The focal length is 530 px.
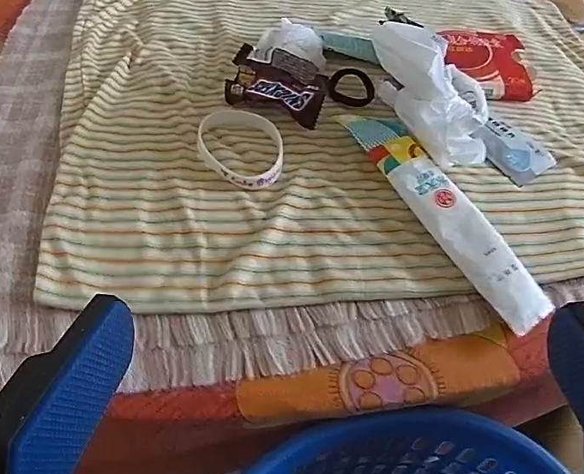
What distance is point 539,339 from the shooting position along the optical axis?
302 millimetres

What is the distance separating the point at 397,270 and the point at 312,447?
0.12m

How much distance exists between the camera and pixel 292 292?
305 millimetres

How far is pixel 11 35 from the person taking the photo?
0.44 meters

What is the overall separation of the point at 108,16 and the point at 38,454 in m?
0.49

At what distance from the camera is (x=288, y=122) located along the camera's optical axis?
1.292 feet

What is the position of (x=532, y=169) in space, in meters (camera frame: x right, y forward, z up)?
(0.188, 0.383, 0.050)

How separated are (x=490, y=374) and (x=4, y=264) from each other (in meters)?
0.30

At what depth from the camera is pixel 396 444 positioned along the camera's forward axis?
1.139 ft

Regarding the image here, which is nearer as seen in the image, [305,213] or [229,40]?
[305,213]

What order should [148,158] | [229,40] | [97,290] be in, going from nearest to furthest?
[97,290]
[148,158]
[229,40]

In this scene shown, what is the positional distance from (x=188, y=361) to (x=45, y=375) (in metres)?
0.19

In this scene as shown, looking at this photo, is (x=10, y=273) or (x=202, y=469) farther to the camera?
(x=202, y=469)

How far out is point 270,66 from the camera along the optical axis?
15.29 inches

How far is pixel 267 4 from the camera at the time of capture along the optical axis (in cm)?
50.4

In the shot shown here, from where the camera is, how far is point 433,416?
1.022 feet

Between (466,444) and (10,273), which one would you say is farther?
(466,444)

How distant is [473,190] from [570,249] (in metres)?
0.08

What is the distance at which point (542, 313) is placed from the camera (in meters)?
0.29

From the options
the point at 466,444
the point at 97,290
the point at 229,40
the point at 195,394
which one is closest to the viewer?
the point at 195,394

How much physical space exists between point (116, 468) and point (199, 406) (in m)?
0.12

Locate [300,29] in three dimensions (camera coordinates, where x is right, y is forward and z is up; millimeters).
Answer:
(6, 413, 171)

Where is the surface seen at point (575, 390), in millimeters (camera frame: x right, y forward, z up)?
(59, 98, -35)
